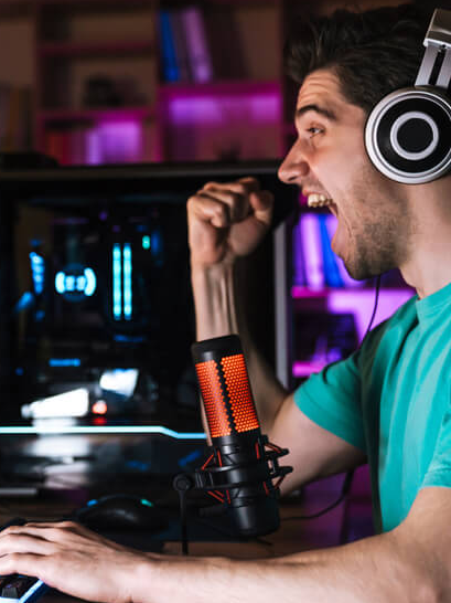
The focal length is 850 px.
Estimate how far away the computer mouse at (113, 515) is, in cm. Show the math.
Edge pixels: (72, 516), (166, 516)
Actual size parallel to the image plane ~ 11.4 cm
Apparent size = 166 - 72 = 94 px
Distance from the camera = focal length * actual size / apparent size = 850 * 11.4 / 94 = 103.1 cm
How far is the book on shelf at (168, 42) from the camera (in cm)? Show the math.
Edge pixels: (165, 10), (172, 82)
Actual size parallel to the image plane ~ 29.3 cm
Apparent size = sqrt((172 - 165)**2 + (82 - 10)**2) = 72 px
Distance from the camera = focal length * actual size / apparent size = 850 * 29.3 / 72 = 345.9 cm
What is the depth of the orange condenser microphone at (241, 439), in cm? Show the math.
Edge pixels: (238, 336), (242, 536)
Actual size parallel to the image plane ~ 20.0 cm
Apparent size = sqrt((242 - 238)**2 + (536 - 336)**2) = 200 px
Distance from the camera = focal length * actual size / apparent size = 850 * 20.0 / 200 = 85.0 cm
